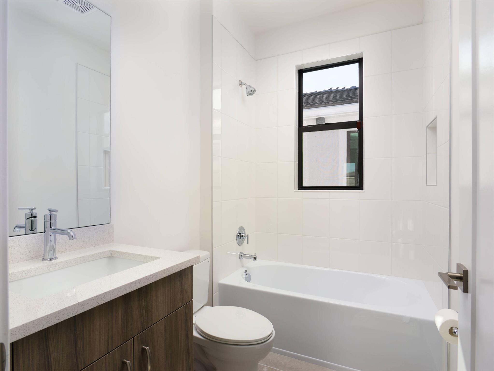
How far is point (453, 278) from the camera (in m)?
0.707
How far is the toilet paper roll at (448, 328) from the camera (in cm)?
112.5
